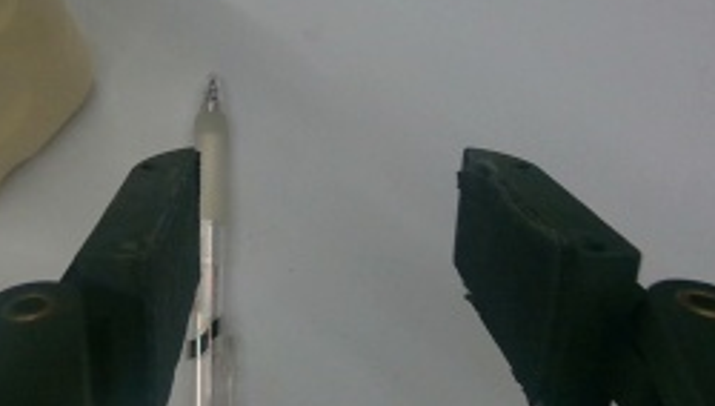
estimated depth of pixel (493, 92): 232 millimetres.
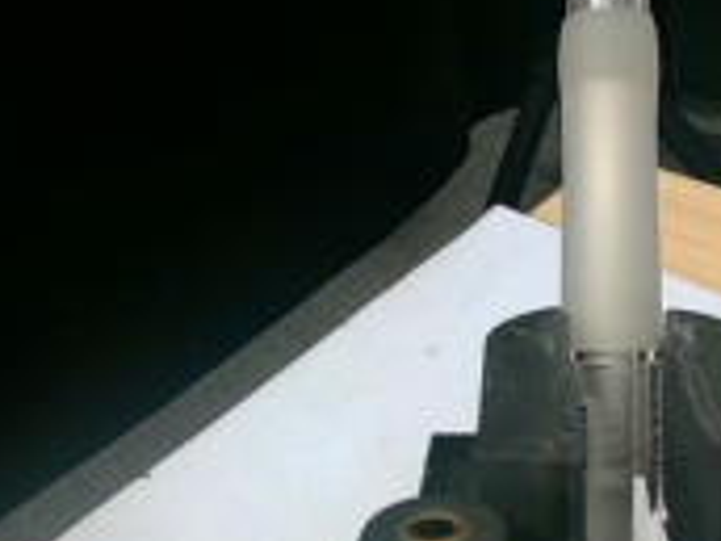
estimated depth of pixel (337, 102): 1488 millimetres.
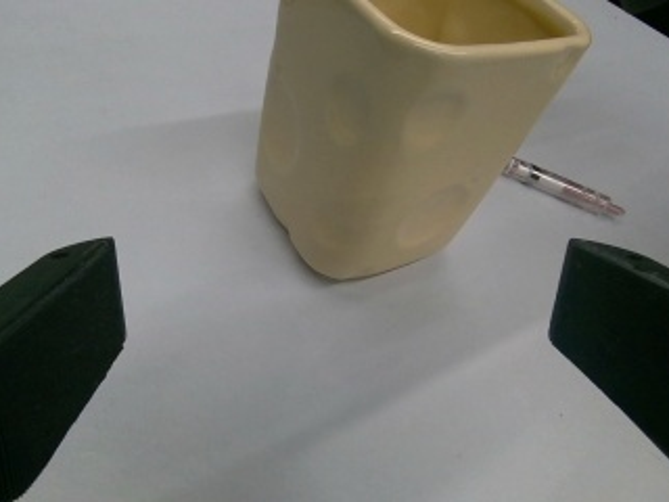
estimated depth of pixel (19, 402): 60 millimetres.
